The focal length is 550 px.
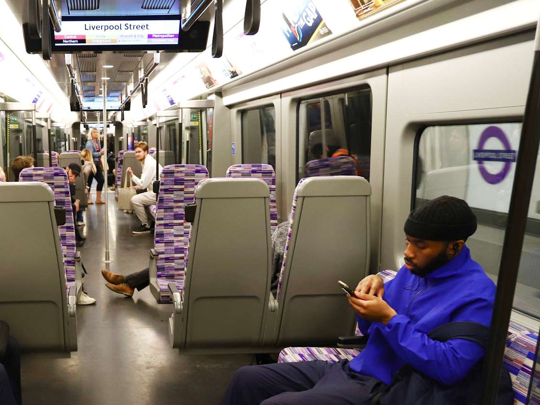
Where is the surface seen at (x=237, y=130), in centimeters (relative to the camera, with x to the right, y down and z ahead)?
(-43, -94, 718)

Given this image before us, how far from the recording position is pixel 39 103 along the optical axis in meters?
13.2

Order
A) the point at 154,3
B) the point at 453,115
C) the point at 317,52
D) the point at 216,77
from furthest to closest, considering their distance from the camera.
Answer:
the point at 216,77 > the point at 154,3 > the point at 317,52 > the point at 453,115

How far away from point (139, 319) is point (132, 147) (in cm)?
1983

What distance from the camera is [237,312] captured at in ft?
10.2

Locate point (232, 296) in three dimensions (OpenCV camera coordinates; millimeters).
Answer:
(-209, 524, 3062)

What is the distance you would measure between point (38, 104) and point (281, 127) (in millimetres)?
9774

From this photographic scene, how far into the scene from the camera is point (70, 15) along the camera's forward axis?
4783mm

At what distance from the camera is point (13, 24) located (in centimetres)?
650

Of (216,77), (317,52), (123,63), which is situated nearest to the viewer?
(317,52)

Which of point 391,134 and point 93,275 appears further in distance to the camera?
point 93,275

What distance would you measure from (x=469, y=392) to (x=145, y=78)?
7.90 metres

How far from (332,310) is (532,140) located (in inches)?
91.8

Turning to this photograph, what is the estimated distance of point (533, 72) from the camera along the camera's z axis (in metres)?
0.90

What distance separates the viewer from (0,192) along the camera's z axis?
8.54ft

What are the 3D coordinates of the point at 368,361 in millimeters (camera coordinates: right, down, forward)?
(395, 642, 2215)

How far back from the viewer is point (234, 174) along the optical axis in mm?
4958

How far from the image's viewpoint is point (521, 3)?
205 centimetres

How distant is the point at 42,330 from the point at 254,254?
123cm

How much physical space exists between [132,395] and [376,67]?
2.44 metres

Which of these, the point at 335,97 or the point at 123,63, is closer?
the point at 335,97

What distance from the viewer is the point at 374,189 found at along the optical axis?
11.2 ft

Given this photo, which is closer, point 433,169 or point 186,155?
point 433,169
